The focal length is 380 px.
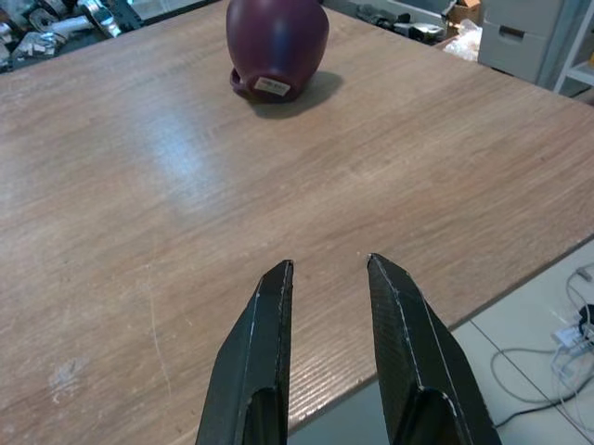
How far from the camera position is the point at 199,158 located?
0.945ft

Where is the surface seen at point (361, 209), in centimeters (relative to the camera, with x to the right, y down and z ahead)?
(3.6, -0.8, 22.0)

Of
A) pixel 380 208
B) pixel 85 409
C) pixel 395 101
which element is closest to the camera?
pixel 85 409

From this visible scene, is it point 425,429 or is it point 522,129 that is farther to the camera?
point 522,129

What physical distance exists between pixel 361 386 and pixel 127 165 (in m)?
0.246

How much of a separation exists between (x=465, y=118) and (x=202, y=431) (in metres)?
0.260

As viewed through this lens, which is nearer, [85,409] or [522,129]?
[85,409]

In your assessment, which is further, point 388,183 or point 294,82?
point 294,82

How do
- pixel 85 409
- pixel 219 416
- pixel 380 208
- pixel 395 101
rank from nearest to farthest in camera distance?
pixel 219 416, pixel 85 409, pixel 380 208, pixel 395 101

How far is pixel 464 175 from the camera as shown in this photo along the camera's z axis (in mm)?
222

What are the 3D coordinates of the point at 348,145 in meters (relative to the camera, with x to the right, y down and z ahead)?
(0.034, -0.054, 0.265)

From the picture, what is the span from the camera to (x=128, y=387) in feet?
0.556

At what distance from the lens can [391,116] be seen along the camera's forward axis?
0.280m

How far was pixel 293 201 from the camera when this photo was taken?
0.772ft

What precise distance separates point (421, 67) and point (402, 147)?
0.383 ft

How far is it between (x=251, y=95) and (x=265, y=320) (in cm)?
29.5

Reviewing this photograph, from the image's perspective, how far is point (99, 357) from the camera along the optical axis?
183mm

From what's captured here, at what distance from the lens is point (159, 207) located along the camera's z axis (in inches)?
10.02

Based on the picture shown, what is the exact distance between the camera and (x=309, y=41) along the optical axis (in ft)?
0.981

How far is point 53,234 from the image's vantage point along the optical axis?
0.829ft

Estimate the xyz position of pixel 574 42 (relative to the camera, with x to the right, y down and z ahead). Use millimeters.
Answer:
(851, -561, 1170)

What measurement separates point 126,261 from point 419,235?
0.167 metres

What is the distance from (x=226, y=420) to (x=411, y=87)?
0.974ft
